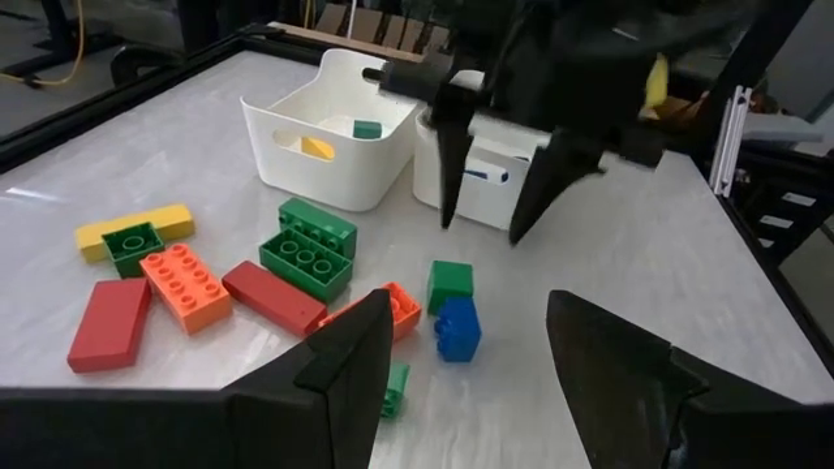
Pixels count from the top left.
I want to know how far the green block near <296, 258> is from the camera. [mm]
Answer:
313 millimeters
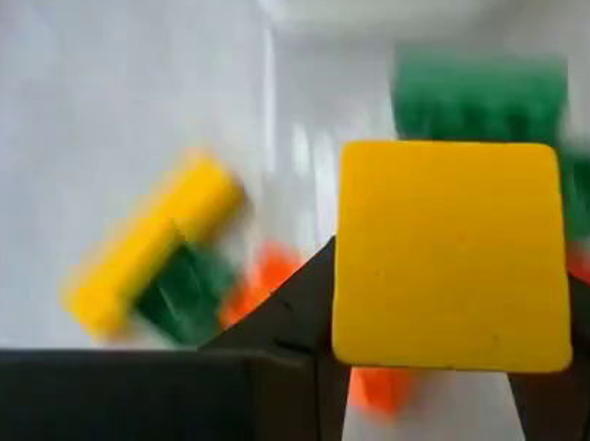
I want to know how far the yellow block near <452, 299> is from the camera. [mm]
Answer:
62 millimeters
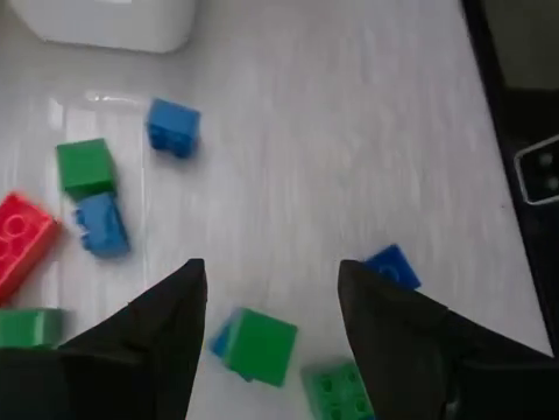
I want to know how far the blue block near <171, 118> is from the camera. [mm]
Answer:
244 millimeters
